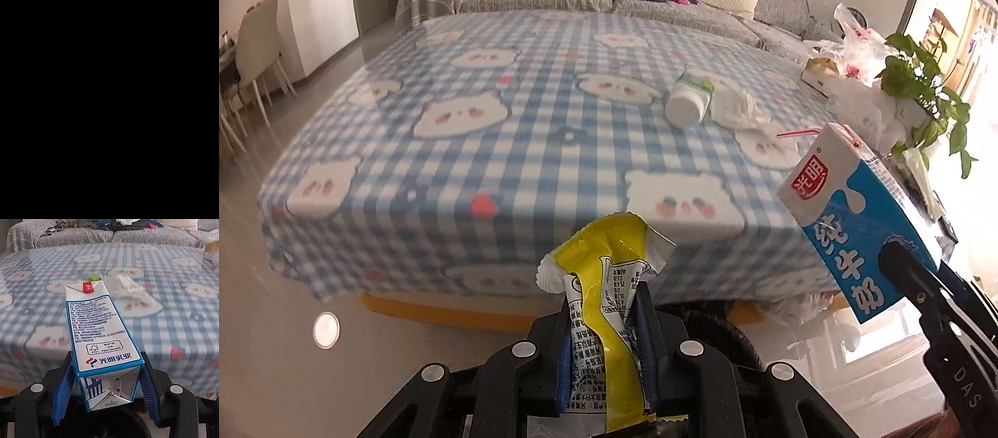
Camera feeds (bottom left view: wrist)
the blue-and-white milk carton @ column 101, row 339 compared to point column 6, row 362, nearer ... The blue-and-white milk carton @ column 101, row 339
farther of point column 89, row 288 and point column 99, row 242 ... Point column 99, row 242
Euclidean distance the blue-and-white milk carton @ column 101, row 339 to point column 99, row 242 ... 119.6 cm
Euclidean point column 25, row 354–point column 15, row 319 ... 8.9 cm
lens-to-point column 25, row 354 distance ... 26.8 cm
estimated 3D distance, point column 89, row 288 to point column 6, row 362 ... 26.6 cm
depth of point column 115, row 399 ... 11.2 cm
